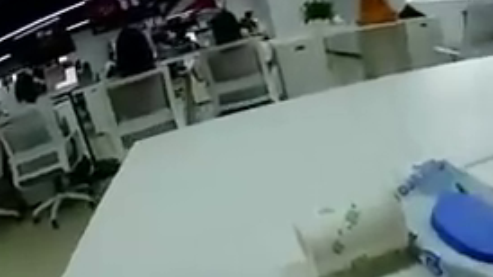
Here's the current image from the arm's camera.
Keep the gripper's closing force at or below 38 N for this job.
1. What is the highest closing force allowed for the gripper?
The highest closing force allowed is 38 N.
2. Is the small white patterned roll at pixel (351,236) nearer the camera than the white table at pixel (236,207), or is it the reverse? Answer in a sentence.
The nearer to the camera, of the small white patterned roll at pixel (351,236) and the white table at pixel (236,207), is the small white patterned roll.
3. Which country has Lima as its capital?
Peru
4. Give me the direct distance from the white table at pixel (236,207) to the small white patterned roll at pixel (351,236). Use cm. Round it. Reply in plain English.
Straight-line distance, the white table at pixel (236,207) to the small white patterned roll at pixel (351,236): 22 cm.
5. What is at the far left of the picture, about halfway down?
An office chair
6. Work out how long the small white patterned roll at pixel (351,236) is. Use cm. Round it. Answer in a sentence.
Along its longest axis, the small white patterned roll at pixel (351,236) measures 9 cm.
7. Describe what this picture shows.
A tilted view of an office with a white table up close, a few items at its right side, and mesh-backed chairs and desks in the background.
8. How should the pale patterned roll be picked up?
Gently, around its sides, without crushing it.
